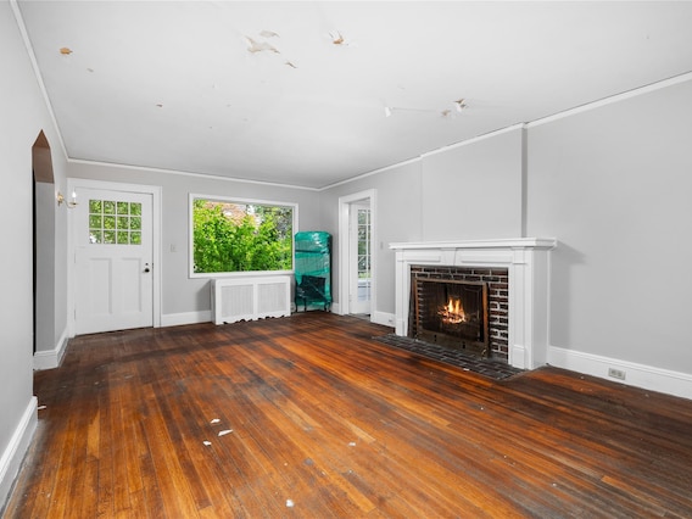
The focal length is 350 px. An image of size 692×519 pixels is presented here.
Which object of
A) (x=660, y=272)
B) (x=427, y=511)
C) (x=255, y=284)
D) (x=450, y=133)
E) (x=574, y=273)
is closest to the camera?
(x=427, y=511)

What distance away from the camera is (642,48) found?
2.17 meters

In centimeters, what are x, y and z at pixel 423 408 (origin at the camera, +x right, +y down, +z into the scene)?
(54, 104, 242)

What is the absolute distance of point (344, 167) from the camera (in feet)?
17.1

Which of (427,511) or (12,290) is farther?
(12,290)

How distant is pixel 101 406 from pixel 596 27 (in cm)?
407

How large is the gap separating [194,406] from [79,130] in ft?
10.3

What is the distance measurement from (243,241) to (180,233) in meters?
1.68

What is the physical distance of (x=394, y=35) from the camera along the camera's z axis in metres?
2.08

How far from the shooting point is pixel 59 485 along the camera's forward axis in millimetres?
1696

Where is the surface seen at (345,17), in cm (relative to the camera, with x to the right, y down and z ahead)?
(0, -134, 193)

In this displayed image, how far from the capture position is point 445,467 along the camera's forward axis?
176 cm

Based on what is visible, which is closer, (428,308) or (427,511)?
(427,511)

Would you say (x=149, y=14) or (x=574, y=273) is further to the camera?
(x=574, y=273)

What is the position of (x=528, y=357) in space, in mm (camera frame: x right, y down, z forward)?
(1706, 917, 3195)

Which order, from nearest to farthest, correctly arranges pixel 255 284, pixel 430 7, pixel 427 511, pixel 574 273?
pixel 427 511, pixel 430 7, pixel 574 273, pixel 255 284

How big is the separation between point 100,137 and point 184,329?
267cm

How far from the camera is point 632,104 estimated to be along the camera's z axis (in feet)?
9.02

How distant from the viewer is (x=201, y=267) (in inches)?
274

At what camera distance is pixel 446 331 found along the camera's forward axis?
158 inches

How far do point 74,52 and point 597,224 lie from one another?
13.5ft

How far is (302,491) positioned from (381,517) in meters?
0.39

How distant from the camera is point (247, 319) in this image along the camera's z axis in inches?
223
